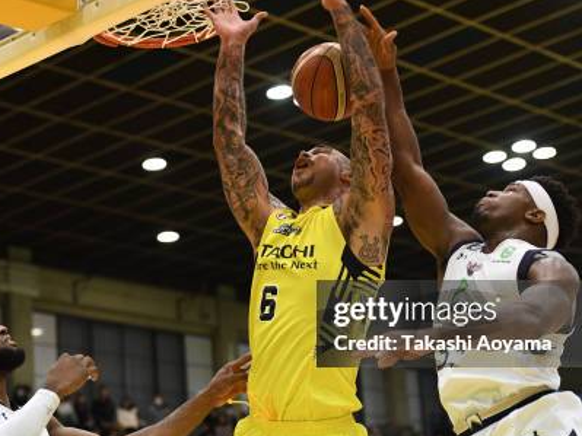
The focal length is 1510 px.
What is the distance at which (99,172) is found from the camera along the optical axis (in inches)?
833

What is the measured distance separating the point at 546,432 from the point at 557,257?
0.70m

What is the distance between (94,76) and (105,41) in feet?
31.9

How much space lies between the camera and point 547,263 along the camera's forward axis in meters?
6.02

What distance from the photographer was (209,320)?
28315 mm

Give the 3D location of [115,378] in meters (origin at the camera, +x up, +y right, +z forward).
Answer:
(-2.79, -3.05, 26.27)

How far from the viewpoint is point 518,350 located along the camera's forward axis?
6.02 metres

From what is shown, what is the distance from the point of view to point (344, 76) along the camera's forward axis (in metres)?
6.57

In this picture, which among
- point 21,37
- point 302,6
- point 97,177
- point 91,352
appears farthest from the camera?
point 91,352

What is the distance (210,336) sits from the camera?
93.2ft

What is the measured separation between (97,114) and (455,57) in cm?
449

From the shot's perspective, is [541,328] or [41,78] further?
[41,78]

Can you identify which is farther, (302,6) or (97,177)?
(97,177)

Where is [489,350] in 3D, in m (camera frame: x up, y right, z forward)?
(-0.52, 0.78, 5.98)

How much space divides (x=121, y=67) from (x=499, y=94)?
486cm

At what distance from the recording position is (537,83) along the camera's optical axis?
61.4 feet

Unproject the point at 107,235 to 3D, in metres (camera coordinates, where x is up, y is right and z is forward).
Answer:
(-0.28, -2.98, 24.47)

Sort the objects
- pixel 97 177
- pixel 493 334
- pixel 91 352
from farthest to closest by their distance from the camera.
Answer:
pixel 91 352 → pixel 97 177 → pixel 493 334

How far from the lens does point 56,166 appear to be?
20.8 m

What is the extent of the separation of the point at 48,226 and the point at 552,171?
785cm

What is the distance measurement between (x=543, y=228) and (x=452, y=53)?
11343 millimetres

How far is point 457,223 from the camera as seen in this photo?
6565 mm

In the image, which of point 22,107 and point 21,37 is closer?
point 21,37
